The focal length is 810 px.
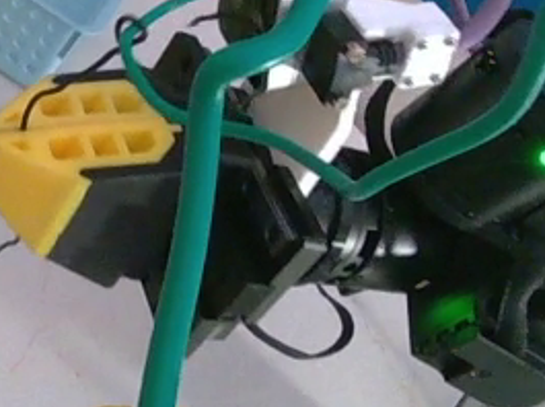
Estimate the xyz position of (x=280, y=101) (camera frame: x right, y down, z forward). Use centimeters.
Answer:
(0.2, -3.3, 26.2)

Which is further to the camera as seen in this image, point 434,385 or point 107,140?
point 434,385

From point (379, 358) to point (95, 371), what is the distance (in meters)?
0.254

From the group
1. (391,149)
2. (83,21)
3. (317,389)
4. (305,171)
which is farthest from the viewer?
(83,21)

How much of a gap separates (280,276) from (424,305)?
10.5 centimetres

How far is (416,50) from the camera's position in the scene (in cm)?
24.6

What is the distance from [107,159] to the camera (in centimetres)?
24.3

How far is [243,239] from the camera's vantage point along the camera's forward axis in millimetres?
265

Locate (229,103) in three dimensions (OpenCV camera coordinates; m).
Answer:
(-0.015, -0.033, 0.269)

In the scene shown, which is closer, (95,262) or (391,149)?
(95,262)

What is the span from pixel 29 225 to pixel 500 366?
0.641 ft

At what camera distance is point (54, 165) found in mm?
235

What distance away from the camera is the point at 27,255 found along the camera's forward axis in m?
0.511

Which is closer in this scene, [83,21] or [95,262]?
[95,262]

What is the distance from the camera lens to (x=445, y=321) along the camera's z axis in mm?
336

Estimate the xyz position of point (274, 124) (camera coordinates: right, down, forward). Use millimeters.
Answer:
(0, -26, 267)

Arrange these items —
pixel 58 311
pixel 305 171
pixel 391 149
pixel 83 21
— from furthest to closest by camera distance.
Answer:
pixel 83 21 > pixel 58 311 > pixel 391 149 > pixel 305 171

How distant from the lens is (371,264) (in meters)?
0.314

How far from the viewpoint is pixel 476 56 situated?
0.290 m

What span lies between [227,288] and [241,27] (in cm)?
8.3

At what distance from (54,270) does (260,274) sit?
0.959ft

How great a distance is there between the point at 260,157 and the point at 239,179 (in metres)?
0.011

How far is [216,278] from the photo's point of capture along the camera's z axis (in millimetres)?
264
